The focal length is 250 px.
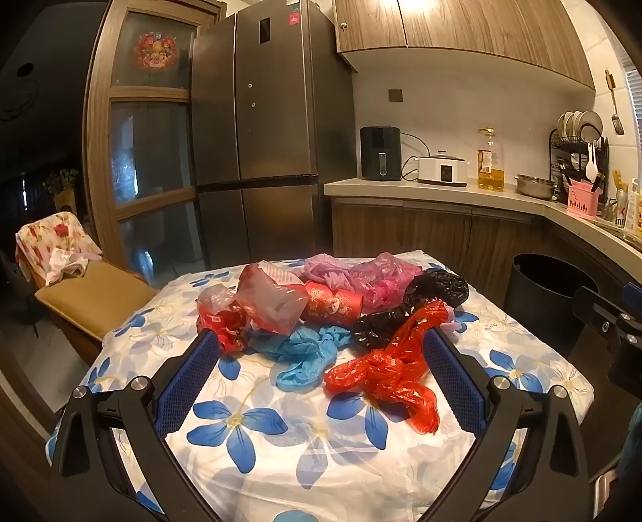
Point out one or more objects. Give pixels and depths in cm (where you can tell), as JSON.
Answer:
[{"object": "bin", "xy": [546, 289]}, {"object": "red paper cup", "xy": [333, 307], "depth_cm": 33.4}, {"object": "blue bag", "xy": [305, 353], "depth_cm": 28.6}, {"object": "black bag", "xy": [438, 288], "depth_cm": 37.5}, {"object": "flowered tablecloth", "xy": [257, 474]}, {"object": "cushioned chair", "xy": [88, 293]}]

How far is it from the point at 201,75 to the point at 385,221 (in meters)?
1.218

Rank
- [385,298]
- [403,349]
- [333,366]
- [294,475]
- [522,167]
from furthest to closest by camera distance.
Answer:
[522,167] > [385,298] > [333,366] > [403,349] > [294,475]

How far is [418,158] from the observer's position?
113.7 cm

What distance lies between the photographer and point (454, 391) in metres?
0.075

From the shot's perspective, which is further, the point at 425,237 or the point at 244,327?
the point at 425,237

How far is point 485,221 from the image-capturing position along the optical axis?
0.835 meters

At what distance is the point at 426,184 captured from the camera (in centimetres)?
102.5

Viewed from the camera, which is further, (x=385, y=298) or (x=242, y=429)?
(x=385, y=298)

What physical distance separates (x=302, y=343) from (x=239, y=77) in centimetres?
115.8

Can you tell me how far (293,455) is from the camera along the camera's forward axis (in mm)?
176

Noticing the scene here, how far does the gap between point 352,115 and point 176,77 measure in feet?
3.625

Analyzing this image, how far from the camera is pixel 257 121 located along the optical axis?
91.5 centimetres

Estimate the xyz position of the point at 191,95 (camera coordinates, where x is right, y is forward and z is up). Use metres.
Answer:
(-0.714, 1.012, 0.930)

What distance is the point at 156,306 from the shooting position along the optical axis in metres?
0.431

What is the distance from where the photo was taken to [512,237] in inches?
31.51

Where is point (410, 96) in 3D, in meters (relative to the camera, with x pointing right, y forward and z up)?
(0.551, 1.188, 1.006)

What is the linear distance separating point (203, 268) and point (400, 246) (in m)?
1.159
